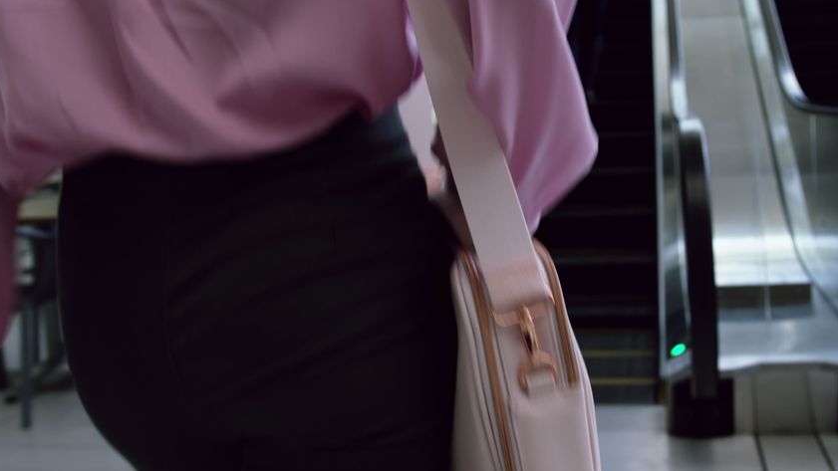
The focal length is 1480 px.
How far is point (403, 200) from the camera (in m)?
2.178
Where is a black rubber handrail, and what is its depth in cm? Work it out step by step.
Position in the image: (700, 258)
Opposite edges: (692, 118), (706, 398)
Span in the image = sqrt((706 - 692)^2 + (398 - 118)^2) = 280 px
Real span ≈ 82.0 cm
Distance from the camera = focal length * real span / span in the image = 1480 * 82.0 / 280 = 433.4 cm
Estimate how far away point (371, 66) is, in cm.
216.2
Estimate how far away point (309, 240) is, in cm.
215.0
